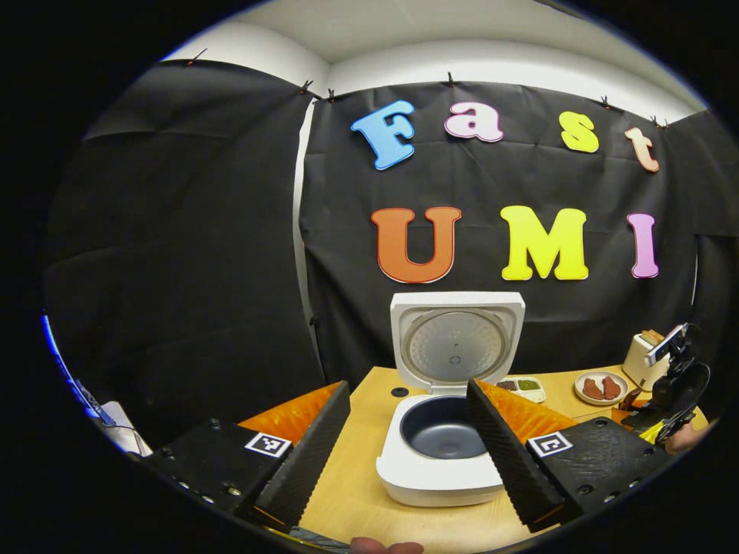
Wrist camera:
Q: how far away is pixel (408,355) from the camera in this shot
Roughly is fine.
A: The distance between the lens and pixel (408,355) is 0.42 m.
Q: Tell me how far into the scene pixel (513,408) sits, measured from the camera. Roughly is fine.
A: The estimated depth of pixel (513,408) from the camera is 0.09 m.
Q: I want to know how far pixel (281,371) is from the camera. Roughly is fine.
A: Seen from the camera, pixel (281,371) lies at a depth of 0.80 m.
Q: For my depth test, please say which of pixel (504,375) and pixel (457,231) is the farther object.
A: Between pixel (504,375) and pixel (457,231), the more distant from the lens is pixel (457,231).
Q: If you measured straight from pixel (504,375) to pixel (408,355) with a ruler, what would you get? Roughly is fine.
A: The actual distance between pixel (504,375) and pixel (408,355) is close to 0.20 m.
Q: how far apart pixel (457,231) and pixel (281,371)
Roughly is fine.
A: The distance of pixel (457,231) from pixel (281,371) is about 0.83 m.
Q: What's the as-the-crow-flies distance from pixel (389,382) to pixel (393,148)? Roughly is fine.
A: From pixel (389,382) to pixel (393,148) it is 0.92 m.
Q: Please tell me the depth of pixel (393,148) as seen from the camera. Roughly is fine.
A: Pixel (393,148) has a depth from the camera of 0.79 m.
